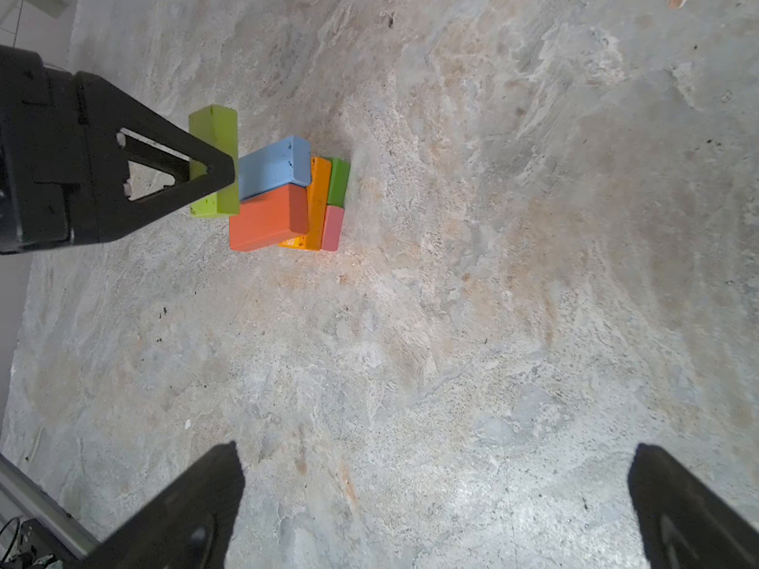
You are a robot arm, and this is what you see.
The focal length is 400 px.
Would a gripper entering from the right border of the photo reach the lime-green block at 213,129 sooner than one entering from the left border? no
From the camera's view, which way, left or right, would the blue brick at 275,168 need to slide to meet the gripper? right
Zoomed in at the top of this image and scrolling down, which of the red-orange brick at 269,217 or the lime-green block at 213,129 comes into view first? the lime-green block
